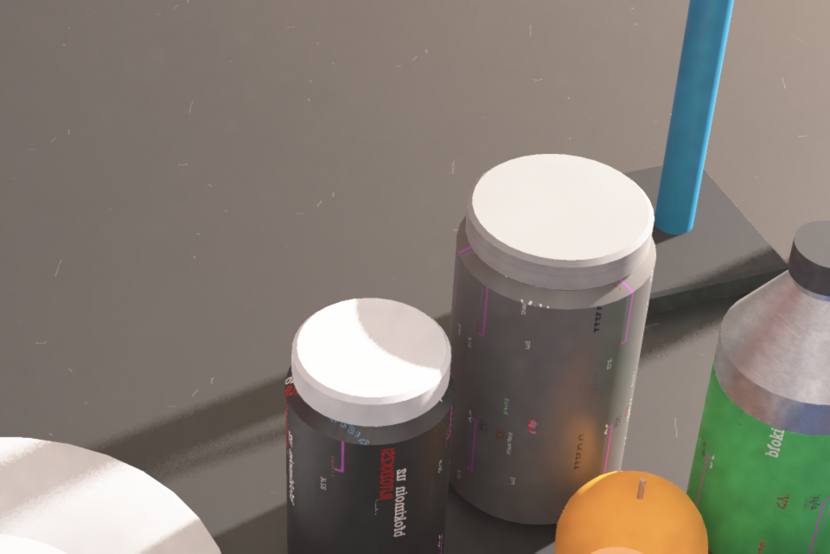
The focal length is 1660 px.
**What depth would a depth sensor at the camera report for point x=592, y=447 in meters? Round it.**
Approximately 0.69m

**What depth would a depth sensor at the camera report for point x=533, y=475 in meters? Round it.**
Approximately 0.70m

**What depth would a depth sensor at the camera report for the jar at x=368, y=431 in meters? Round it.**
Approximately 0.62m

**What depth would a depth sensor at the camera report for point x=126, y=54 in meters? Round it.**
Approximately 1.01m

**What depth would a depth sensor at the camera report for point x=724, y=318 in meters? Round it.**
Approximately 0.66m

